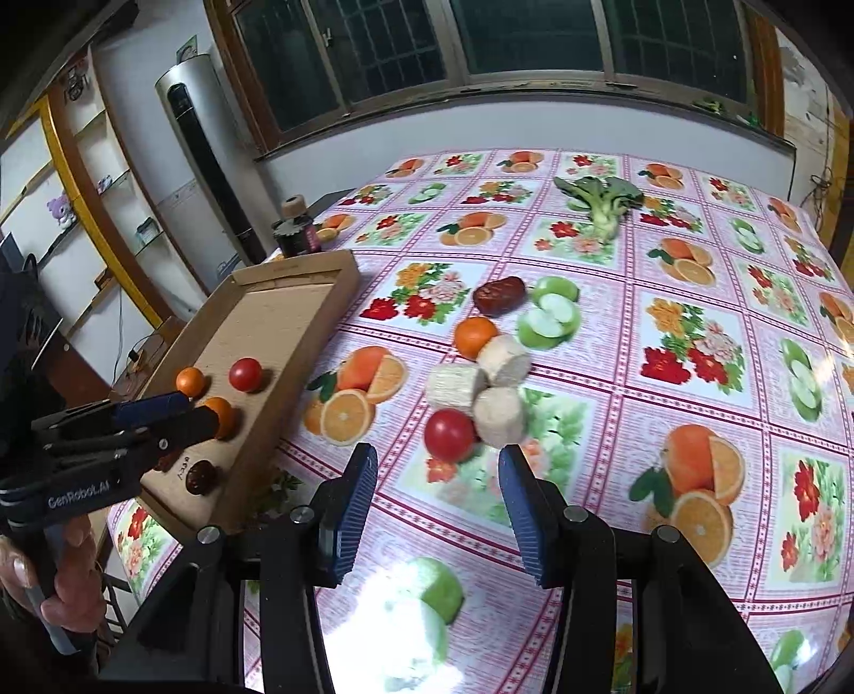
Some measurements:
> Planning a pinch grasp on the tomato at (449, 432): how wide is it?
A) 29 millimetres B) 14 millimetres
A) 29 millimetres
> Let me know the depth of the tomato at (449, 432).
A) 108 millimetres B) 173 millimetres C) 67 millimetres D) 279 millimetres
B) 173 millimetres
